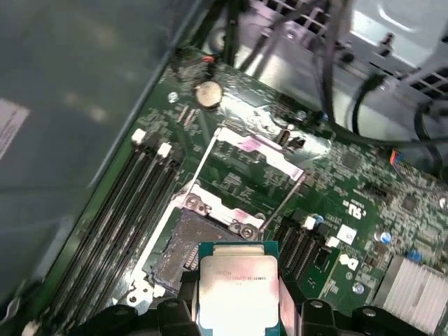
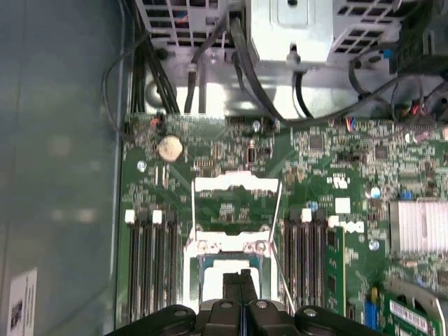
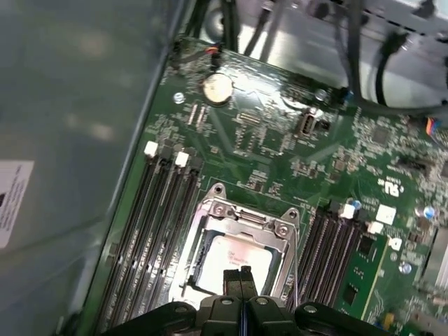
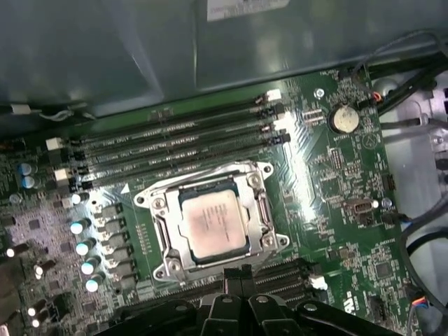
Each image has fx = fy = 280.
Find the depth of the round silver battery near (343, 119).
approx. 8.1 inches
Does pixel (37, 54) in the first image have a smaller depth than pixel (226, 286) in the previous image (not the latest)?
yes
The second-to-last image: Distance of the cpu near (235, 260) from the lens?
approx. 7.4 inches
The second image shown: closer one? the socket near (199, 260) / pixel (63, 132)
pixel (63, 132)
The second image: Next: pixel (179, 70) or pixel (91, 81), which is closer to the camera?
pixel (91, 81)
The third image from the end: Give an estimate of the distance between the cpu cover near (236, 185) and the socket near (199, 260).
approx. 2.6 inches
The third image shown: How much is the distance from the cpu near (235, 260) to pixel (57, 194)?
approx. 4.7 inches
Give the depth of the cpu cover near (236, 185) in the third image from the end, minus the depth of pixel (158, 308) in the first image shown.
4.8 inches
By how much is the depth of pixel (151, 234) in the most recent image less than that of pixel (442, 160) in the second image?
1.7 inches
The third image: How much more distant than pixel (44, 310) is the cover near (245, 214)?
approx. 2.0 inches
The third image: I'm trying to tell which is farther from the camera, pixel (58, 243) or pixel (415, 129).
pixel (415, 129)
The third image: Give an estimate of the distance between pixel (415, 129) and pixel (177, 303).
approx. 8.0 inches
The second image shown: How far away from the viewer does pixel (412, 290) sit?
approx. 7.3 inches
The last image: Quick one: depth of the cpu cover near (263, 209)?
approx. 7.9 inches
